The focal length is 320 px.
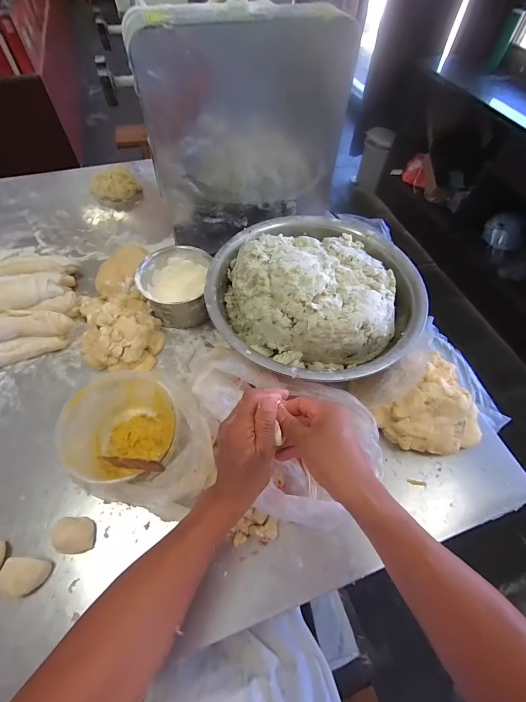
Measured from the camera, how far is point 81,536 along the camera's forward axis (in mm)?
443

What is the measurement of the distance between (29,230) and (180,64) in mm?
599

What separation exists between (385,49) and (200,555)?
288.6 centimetres

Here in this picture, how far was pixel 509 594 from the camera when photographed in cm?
124.8

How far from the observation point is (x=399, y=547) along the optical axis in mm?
295

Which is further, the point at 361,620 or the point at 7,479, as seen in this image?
the point at 361,620

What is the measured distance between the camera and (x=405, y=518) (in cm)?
30.5

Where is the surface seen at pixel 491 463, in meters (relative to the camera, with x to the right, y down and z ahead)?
(0.375, 0.184, 0.521)

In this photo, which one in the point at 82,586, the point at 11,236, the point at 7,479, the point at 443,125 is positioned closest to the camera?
the point at 82,586

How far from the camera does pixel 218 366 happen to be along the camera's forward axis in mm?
486

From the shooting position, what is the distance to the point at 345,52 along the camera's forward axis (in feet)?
1.715

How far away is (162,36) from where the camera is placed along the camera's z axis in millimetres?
434

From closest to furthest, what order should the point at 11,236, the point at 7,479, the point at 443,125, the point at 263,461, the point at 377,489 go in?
1. the point at 377,489
2. the point at 263,461
3. the point at 7,479
4. the point at 11,236
5. the point at 443,125

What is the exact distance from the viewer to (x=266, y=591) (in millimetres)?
433

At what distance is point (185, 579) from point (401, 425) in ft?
1.209

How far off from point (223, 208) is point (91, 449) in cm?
52.8

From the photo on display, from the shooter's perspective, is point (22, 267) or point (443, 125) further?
point (443, 125)

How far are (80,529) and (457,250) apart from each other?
2553 millimetres

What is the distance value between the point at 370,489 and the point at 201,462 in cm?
24.0

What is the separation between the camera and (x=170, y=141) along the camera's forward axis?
544 mm

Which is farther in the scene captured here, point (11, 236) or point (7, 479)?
point (11, 236)

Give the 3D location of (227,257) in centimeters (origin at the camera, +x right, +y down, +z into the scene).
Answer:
(-6.9, -18.4, 62.5)

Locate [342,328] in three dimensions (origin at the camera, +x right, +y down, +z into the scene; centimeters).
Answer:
(12.6, -3.6, 50.5)
